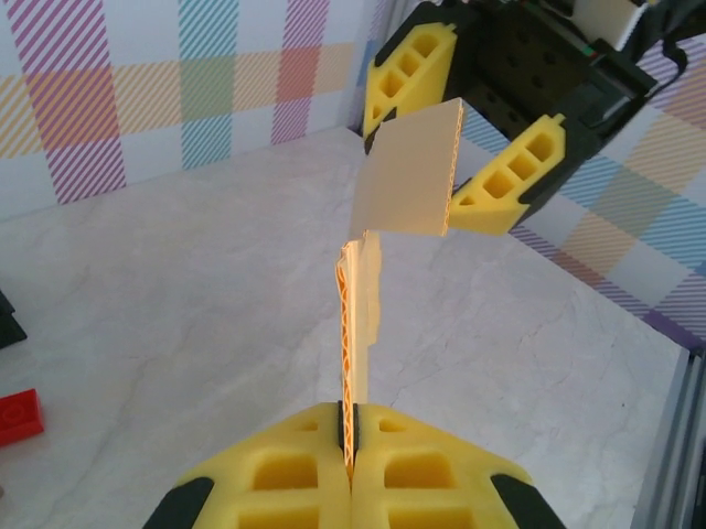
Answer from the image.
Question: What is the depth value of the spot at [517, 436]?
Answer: Approx. 0.458 metres

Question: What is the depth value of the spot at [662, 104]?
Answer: Approx. 0.603 metres

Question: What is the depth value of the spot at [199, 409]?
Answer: Approx. 0.400 metres

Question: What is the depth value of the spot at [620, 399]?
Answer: Approx. 0.533 metres

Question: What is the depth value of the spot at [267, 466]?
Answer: Approx. 0.070 metres

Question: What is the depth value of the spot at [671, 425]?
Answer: Approx. 0.522 metres

